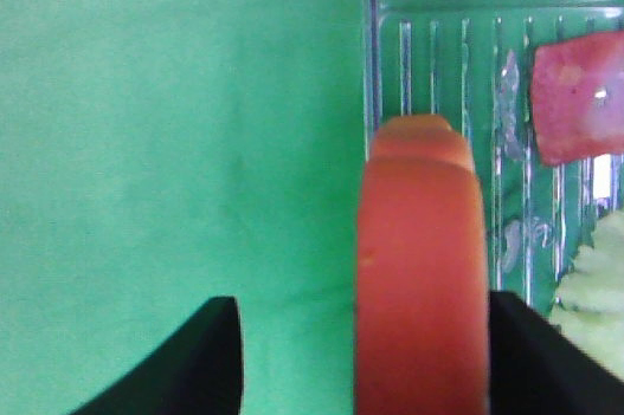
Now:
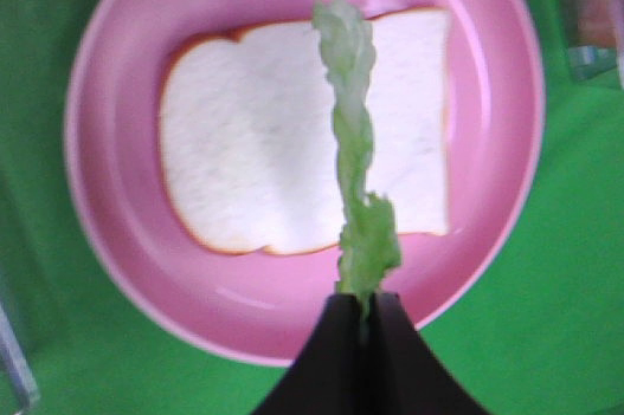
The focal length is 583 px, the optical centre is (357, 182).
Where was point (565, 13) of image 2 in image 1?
out of view
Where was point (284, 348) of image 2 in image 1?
out of view
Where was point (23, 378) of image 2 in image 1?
out of view
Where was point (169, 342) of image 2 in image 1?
out of view
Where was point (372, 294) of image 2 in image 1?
on the gripper
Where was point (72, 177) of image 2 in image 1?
out of view
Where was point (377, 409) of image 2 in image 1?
on the gripper
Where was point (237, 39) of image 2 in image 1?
out of view
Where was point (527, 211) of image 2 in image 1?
out of view
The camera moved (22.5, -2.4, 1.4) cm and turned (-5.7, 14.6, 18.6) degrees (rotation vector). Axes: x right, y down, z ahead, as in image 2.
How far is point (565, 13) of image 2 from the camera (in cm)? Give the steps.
In image 1: out of view, so can't triangulate
Estimated depth ≈ 31.6 cm
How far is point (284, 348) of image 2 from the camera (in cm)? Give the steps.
In image 1: out of view, so can't triangulate
Estimated depth ≈ 26.3 cm
